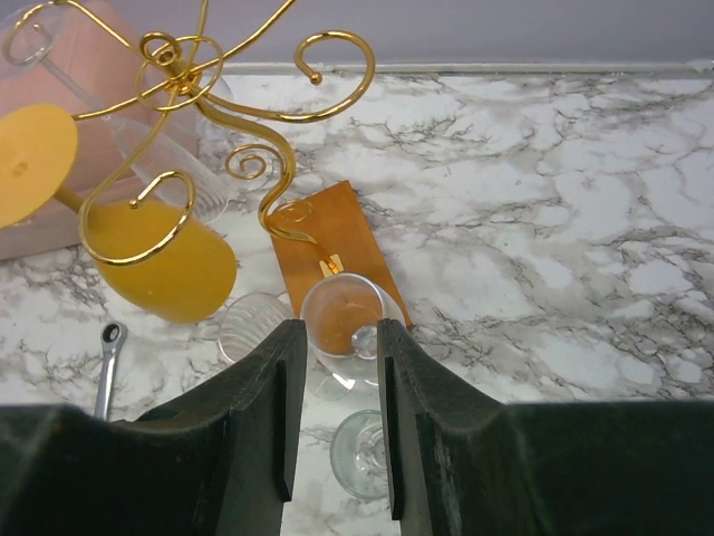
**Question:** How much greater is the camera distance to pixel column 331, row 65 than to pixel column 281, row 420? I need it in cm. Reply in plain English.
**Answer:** The distance from the camera to pixel column 331, row 65 exceeds that to pixel column 281, row 420 by 58.0 centimetres.

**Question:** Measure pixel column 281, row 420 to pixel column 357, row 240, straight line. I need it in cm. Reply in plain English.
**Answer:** The estimated distance from pixel column 357, row 240 to pixel column 281, row 420 is 43.5 centimetres.

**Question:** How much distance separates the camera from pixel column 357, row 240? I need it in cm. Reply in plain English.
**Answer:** The camera is separated from pixel column 357, row 240 by 52.7 centimetres.

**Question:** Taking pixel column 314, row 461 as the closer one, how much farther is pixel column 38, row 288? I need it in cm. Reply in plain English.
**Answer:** Along the optical axis, pixel column 38, row 288 is offset behind pixel column 314, row 461 by 17.4 centimetres.

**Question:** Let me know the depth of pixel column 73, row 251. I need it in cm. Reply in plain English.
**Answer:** The photo places pixel column 73, row 251 at a depth of 65.2 centimetres.

